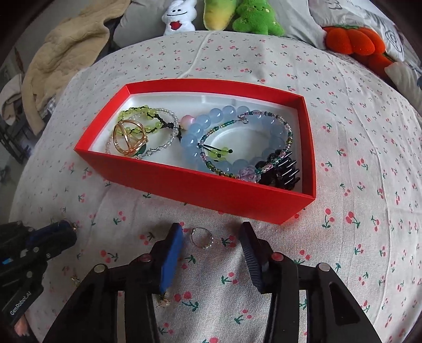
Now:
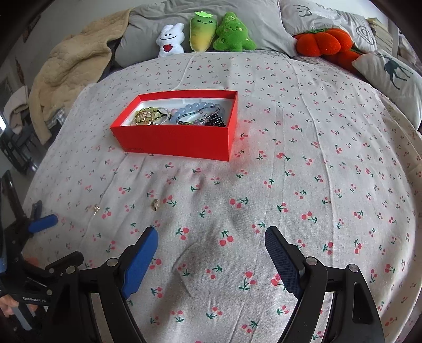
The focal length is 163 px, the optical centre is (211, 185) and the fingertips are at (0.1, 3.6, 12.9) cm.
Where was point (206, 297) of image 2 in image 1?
out of view
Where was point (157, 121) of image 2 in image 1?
[153, 140]
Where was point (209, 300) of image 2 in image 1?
out of view
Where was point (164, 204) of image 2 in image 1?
[177, 303]
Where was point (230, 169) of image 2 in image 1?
[285, 247]
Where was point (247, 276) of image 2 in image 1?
out of view
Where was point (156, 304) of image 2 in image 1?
out of view
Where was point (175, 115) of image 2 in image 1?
[191, 131]
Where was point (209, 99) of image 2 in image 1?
[251, 100]
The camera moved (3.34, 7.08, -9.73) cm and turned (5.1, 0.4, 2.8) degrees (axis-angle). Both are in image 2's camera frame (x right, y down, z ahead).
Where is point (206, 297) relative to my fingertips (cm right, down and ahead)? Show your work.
Same point in image 1: out of view, so can't triangulate
Depth by eye ≈ 11.5 cm
Right of the camera ≈ -0.5 cm
Down from the camera ≈ 9.5 cm
Offset = (right, down, depth) - fingertips = (-0.5, 9.5, 11.5) - (0.1, 3.6, 12.9) = (-0.6, 5.9, -1.4) cm
Would the fingertips close on that exact spot? no
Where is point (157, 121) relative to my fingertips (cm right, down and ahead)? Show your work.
Same point in image 1: (153, 140)
Lens distortion: too large to triangulate
Depth by eye ≈ 22.0 cm
Right of the camera ≈ -8.2 cm
Down from the camera ≈ -9.5 cm
Offset = (right, down, depth) - fingertips = (-8.2, -9.5, 22.0) - (0.1, 3.6, 12.9) = (-8.3, -13.1, 9.1) cm
Would the fingertips close on that exact spot? no
